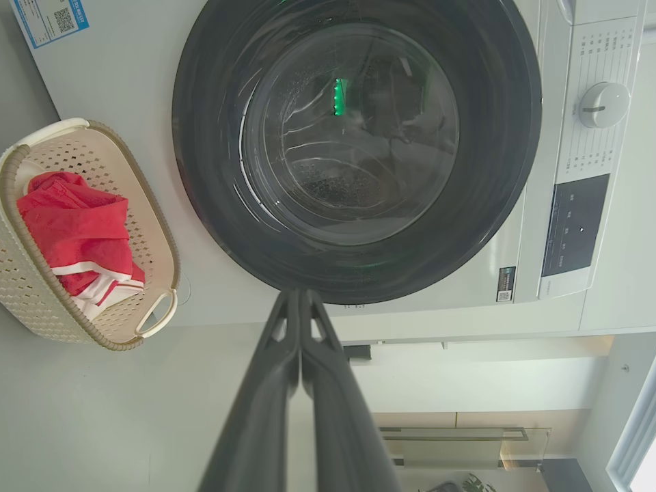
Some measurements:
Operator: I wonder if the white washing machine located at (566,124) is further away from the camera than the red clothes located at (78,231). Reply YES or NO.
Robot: YES.
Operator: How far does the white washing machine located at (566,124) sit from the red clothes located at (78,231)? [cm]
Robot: 65.3 cm.
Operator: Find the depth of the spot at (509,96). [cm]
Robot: 42.0 cm.
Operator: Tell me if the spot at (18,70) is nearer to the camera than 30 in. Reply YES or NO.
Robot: YES.
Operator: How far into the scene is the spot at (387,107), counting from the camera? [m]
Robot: 0.496 m.
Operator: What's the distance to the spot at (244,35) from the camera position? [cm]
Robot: 41.7 cm.
